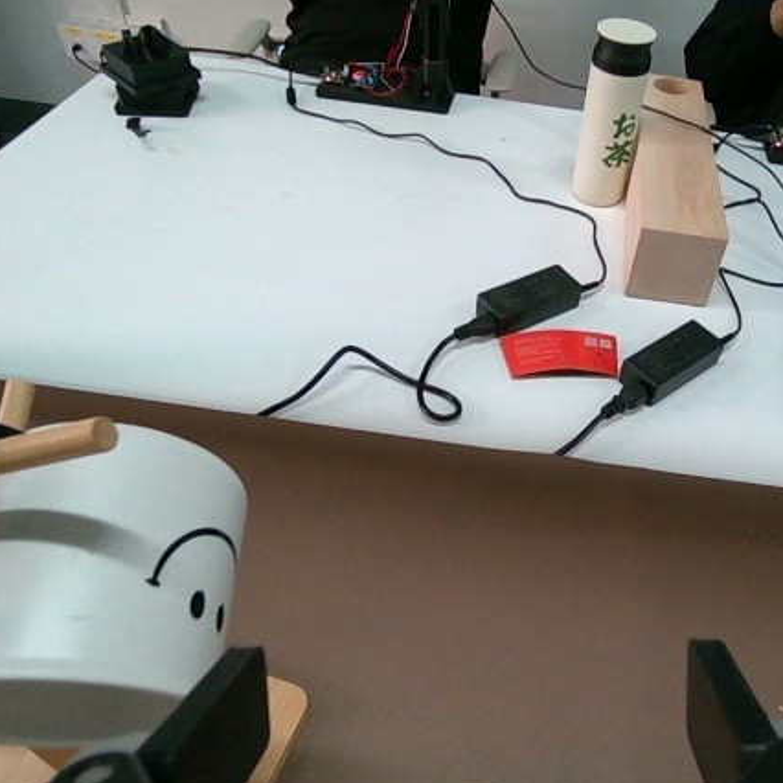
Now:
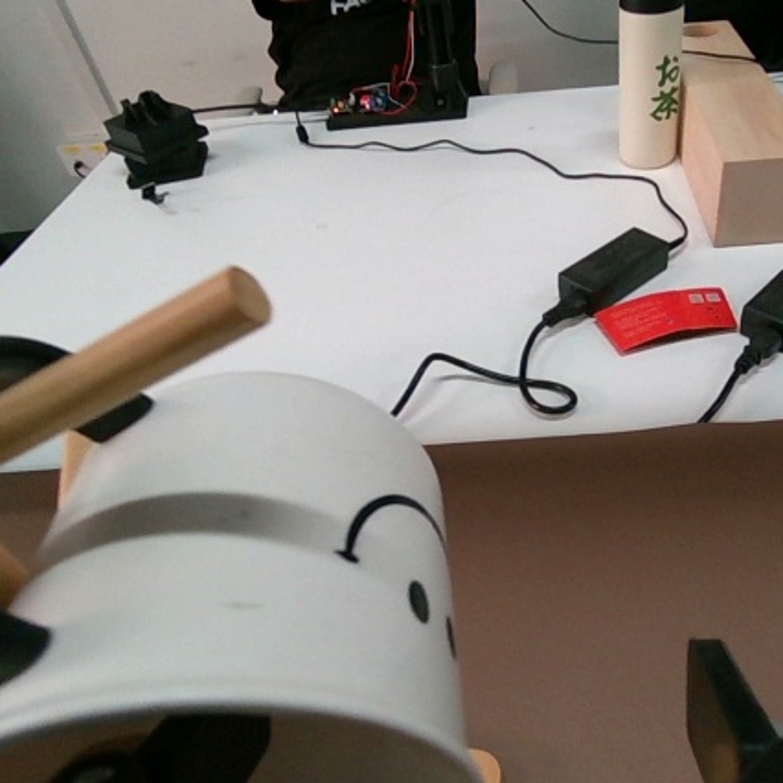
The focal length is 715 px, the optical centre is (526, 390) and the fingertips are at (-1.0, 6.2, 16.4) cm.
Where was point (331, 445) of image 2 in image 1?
[160, 487]
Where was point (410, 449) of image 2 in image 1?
[227, 489]
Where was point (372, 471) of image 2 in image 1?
[191, 510]
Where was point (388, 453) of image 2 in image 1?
[208, 495]
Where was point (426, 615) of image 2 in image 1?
[200, 613]
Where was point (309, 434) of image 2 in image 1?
[147, 478]
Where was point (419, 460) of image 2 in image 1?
[233, 497]
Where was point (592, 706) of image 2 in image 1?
[395, 667]
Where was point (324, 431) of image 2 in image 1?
[158, 476]
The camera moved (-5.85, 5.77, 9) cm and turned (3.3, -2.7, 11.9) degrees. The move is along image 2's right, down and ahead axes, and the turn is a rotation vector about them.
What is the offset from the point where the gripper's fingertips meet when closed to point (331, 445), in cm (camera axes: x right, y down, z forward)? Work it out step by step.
In image 1: (160, 487)
Lens distortion: small
Corrected for the turn = (160, 487) rotated by (-3.3, 2.7, -11.9) degrees = (229, 596)
Shift in y = 596 − 445 = 151 px
Pixels from centre = 596 − 390 = 206 px
Depth = (focal length × move down − pixels from centre × move ahead) ÷ shift = (715 × 5.77 − 206 × 9) ÷ 151 = (4125.55 − 1854) ÷ 151 = 2271.55 ÷ 151 = 15.0 cm
Right of the camera = (x − centre x) × depth ÷ focal length = (331 − 526) × 15.0 ÷ 715 = -4.1 cm
Down from the camera = (y − centre y) × depth ÷ focal length = (445 − 390) × 15.0 ÷ 715 = 1.2 cm
From the fingertips = (right, down, depth) − fingertips = (-4.1, 1.2, 15.0) − (-1.0, 6.2, 16.4) = (-3.1, -5.0, -1.4) cm
Between the fingers? no
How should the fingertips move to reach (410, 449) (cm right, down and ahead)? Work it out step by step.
In image 1: (227, 489)
Lens distortion: small
Corrected for the turn = (227, 489) rotated by (-3.3, 2.7, -11.9) degrees = (293, 585)
Shift in y = 585 − 449 = 136 px
Pixels from centre = 585 − 390 = 195 px
Depth = (focal length × move down − pixels from centre × move ahead) ÷ shift = (715 × 5.77 − 195 × 9) ÷ 136 = (4125.55 − 1755) ÷ 136 = 2370.55 ÷ 136 = 17.4 cm
Right of the camera = (x − centre x) × depth ÷ focal length = (410 − 526) × 17.4 ÷ 715 = -2.8 cm
Down from the camera = (y − centre y) × depth ÷ focal length = (449 − 390) × 17.4 ÷ 715 = 1.4 cm
From the fingertips = (right, down, depth) − fingertips = (-2.8, 1.4, 17.4) − (-1.0, 6.2, 16.4) = (-1.8, -4.8, 1.0) cm
Between the fingers? no
